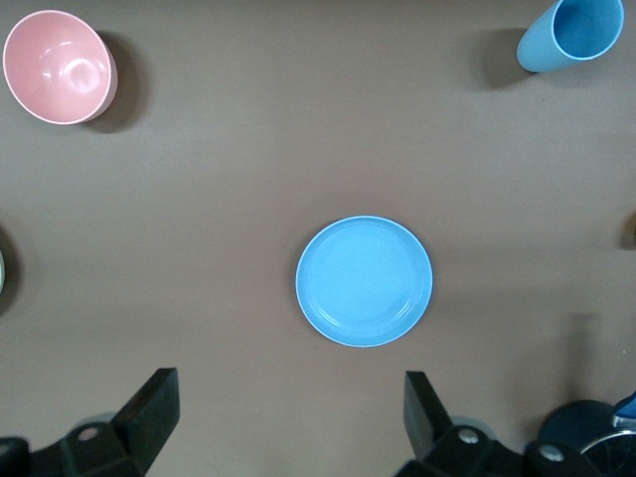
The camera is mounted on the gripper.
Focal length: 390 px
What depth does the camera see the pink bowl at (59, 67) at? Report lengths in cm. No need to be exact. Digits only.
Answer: 51
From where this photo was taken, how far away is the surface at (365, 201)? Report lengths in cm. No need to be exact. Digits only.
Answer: 56
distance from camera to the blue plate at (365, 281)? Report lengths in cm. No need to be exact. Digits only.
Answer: 57
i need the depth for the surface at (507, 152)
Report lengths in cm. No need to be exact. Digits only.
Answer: 54
